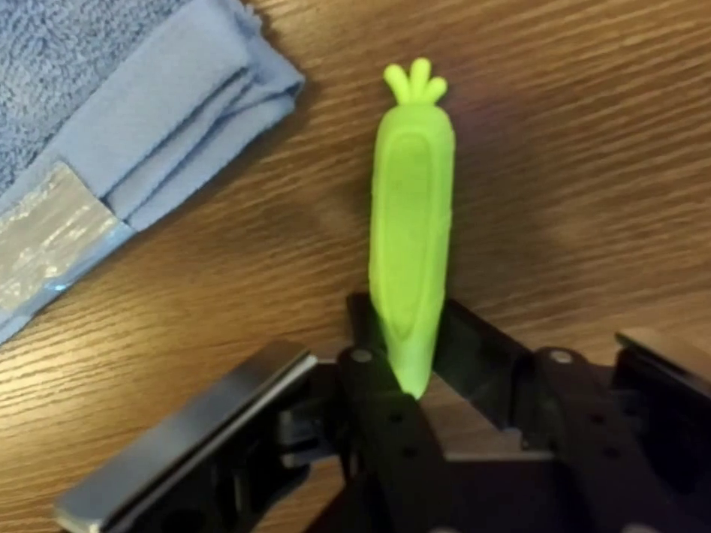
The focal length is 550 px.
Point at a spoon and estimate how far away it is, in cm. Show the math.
Position in the image: (411, 218)
Endpoints: (370, 226), (449, 230)
Span in the image = sqrt((449 - 370)^2 + (230 - 226)^2) = 79 px
Actual span: about 2.0 cm
Depth = focal length * actual span / span in the image = 550 * 2.0 / 79 = 13.9 cm
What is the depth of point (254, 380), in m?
0.114
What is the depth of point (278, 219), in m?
0.160
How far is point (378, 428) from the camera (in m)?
0.093
